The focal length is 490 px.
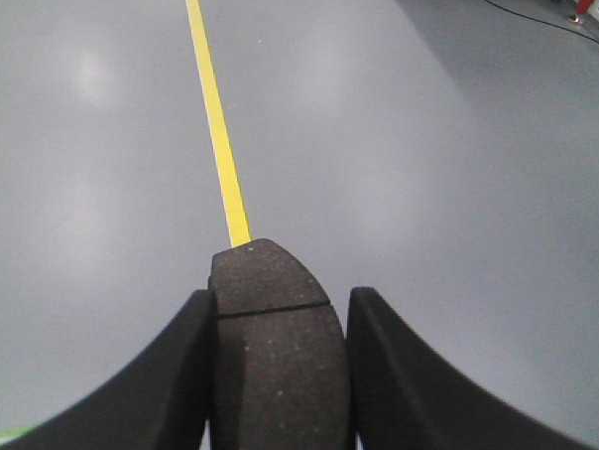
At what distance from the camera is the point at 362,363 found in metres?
0.11

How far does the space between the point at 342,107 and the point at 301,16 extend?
66.9 cm

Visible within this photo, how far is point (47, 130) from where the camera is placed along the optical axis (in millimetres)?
1545

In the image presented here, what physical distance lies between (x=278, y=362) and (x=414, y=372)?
0.04 meters

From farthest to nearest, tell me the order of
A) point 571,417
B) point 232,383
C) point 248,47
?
point 248,47 → point 571,417 → point 232,383

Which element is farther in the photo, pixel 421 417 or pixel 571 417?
pixel 571 417

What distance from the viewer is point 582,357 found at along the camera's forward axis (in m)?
1.25

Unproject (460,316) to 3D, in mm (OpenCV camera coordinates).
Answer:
(413, 233, 1282)

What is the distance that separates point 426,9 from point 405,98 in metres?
0.78

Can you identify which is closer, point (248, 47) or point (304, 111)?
point (304, 111)

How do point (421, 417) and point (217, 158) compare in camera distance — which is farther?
point (217, 158)

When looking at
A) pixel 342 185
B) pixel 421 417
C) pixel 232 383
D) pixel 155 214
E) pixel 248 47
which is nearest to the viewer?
pixel 421 417

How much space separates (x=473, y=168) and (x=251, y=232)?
31.55 inches

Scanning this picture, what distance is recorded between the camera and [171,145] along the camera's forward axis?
1.56 meters

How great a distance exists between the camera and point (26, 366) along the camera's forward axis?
3.521 ft

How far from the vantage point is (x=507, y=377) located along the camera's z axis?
1.19 metres

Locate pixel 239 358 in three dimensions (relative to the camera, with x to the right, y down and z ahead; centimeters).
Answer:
(-1.4, 3.2, 11.8)

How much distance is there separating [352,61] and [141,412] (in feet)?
6.76

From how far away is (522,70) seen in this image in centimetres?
208.7

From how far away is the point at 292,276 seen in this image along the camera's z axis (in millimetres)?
156

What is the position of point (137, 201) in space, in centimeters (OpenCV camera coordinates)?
(-47.0, -6.9, 139.8)

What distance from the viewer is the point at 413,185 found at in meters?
1.57

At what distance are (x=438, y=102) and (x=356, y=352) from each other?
190.0 cm
